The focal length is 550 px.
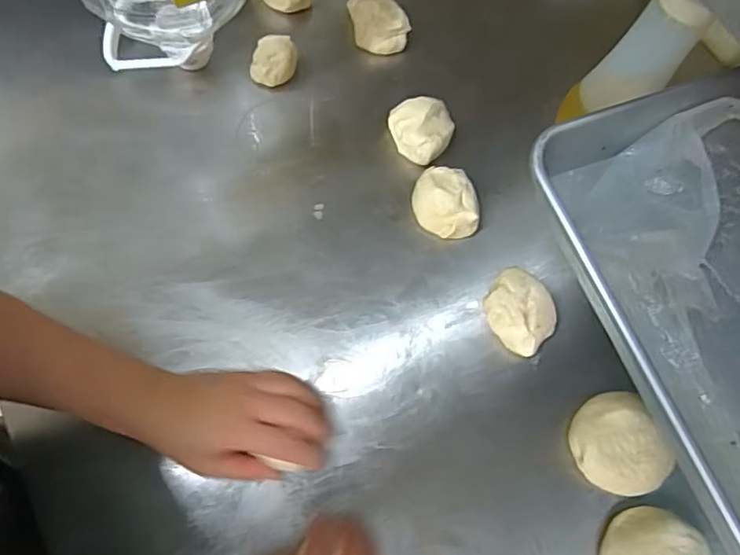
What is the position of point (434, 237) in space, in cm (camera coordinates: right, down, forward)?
(6.1, -3.8, 52.7)

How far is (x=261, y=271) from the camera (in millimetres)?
501

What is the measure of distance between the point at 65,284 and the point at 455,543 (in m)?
0.39

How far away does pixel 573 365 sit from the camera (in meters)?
0.49

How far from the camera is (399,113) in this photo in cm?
54.3

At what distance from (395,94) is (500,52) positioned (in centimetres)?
11.8

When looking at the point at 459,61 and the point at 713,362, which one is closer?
the point at 713,362

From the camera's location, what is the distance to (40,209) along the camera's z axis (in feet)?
1.71

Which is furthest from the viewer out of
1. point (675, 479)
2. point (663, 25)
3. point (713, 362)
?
point (675, 479)

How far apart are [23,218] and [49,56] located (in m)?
0.19

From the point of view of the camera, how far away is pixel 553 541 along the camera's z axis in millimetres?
440

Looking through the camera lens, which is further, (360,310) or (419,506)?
(360,310)

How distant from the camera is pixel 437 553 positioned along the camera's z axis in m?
0.43

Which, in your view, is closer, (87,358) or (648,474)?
(87,358)

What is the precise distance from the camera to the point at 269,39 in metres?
0.56

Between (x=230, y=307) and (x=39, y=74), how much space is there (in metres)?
0.34

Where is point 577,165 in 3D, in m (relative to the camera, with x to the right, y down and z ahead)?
(0.148, -0.080, 0.394)

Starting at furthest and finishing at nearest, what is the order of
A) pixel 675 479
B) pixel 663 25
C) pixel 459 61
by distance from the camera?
pixel 459 61, pixel 675 479, pixel 663 25

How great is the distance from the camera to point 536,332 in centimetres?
47.6

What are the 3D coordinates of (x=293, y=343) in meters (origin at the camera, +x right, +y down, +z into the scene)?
(-0.067, 0.058, 0.483)

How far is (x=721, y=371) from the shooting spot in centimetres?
35.5

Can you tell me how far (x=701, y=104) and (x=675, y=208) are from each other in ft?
0.29

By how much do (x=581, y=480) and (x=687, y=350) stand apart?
6.51 inches
